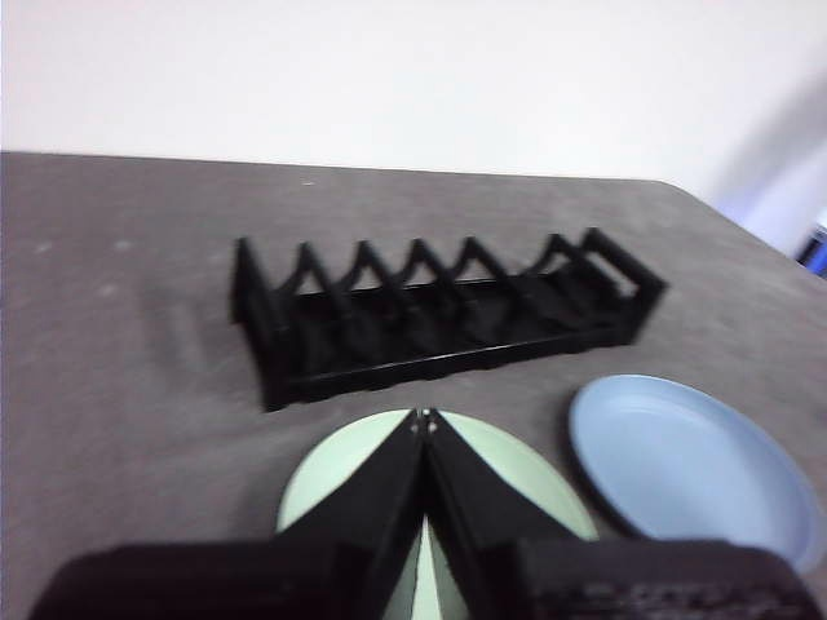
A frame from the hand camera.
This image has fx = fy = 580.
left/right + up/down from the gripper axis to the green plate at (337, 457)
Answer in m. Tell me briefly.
It's 0.057 m left and 0.156 m down.
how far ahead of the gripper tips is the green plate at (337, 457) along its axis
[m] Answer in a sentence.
Counting only the direction the gripper points, the green plate at (337, 457) is ahead of the jaw tips by 0.215 m.
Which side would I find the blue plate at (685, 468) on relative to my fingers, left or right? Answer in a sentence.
For alignment with the blue plate at (685, 468), the direction of travel is right.
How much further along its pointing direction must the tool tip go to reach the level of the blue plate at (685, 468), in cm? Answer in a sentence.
The approach-axis offset between the TCP and the blue plate at (685, 468) is 29.8 cm.
